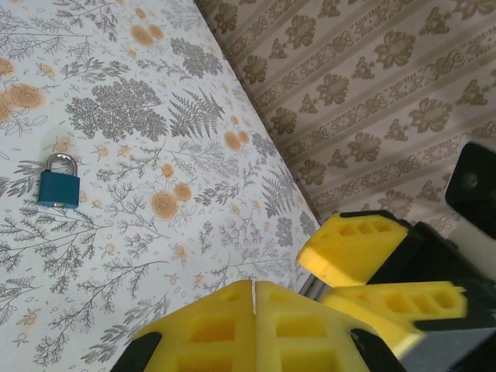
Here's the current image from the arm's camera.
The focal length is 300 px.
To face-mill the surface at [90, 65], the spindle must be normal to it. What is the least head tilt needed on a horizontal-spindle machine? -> approx. 90°
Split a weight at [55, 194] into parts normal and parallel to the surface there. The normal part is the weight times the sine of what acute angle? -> approx. 86°
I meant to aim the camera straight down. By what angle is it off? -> approx. 52°
